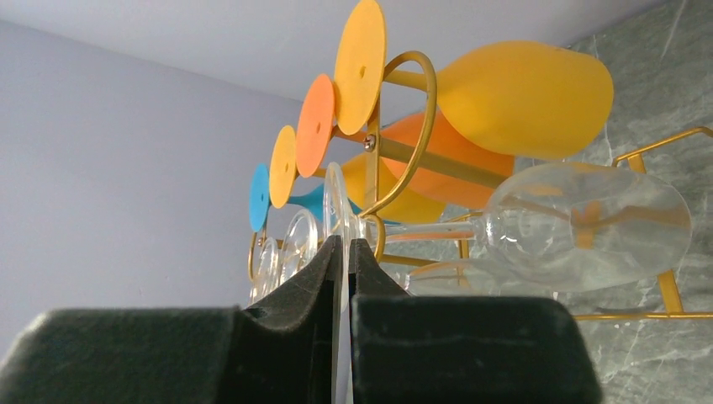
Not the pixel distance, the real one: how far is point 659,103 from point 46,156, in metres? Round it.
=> ~0.90 meters.
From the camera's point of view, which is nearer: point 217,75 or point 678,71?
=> Point 678,71.
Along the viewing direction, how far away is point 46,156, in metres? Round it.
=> ~0.64 meters.
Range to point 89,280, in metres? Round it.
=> ~0.65 meters.
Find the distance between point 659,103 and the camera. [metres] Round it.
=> ~0.37 meters.
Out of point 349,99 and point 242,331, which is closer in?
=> Point 242,331.
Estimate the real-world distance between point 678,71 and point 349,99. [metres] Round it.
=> ~0.36 meters.
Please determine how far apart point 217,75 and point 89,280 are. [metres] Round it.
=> ~0.46 meters.
